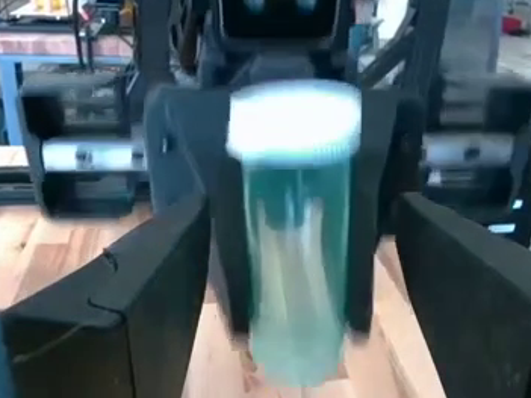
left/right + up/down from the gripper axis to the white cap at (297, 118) 0.1 in to the left and 0.8 in up
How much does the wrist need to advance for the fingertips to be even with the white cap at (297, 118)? About 0.2 in
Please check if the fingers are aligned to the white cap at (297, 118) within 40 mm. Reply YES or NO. YES
